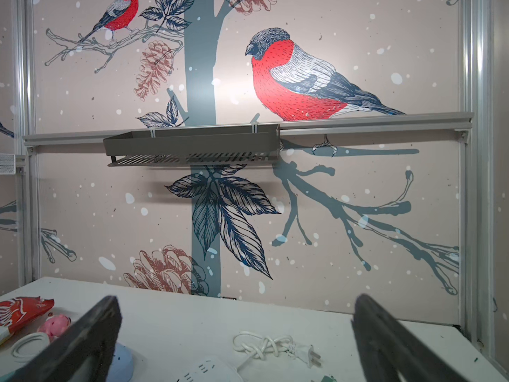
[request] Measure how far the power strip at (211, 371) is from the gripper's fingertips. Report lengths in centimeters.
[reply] approx. 35.8 cm
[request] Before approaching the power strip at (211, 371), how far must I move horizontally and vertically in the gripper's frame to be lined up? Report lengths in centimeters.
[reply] left by 3.7 cm and down by 33.1 cm
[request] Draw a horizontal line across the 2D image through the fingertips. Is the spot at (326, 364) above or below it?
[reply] below
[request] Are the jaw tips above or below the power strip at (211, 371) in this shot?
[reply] above
